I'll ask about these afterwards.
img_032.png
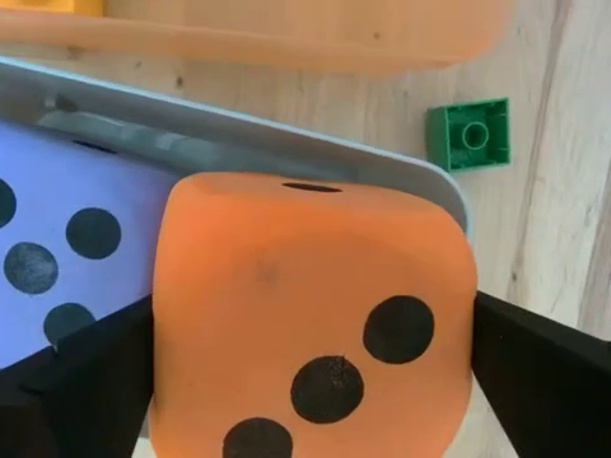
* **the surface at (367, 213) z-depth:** 9.3 cm
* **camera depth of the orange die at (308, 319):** 8.8 cm
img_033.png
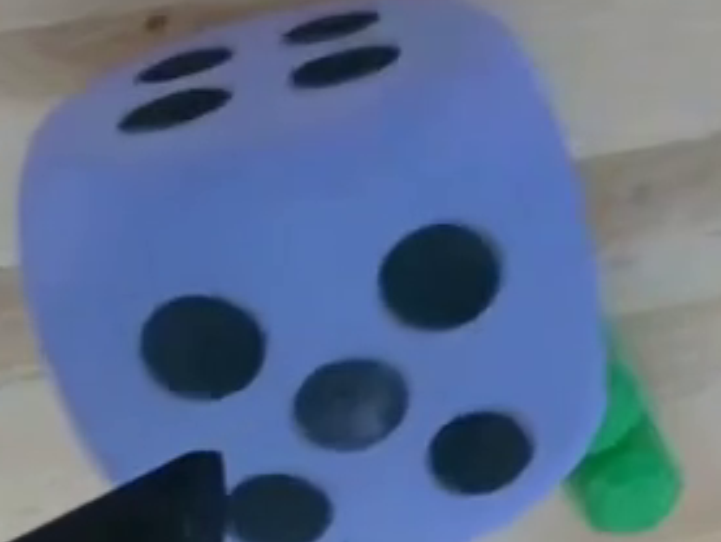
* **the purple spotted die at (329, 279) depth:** 11.0 cm
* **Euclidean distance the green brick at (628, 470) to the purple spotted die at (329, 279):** 12.1 cm
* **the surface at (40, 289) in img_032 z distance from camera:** 12.0 cm
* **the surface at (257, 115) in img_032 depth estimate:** 20.2 cm
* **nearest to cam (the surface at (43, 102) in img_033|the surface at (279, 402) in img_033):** the surface at (279, 402) in img_033
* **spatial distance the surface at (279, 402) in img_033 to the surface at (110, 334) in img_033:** 2.4 cm
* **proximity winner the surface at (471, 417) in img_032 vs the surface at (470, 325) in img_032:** the surface at (470, 325) in img_032
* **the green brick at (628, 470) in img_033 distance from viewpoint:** 19.8 cm
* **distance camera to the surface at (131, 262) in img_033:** 11.3 cm
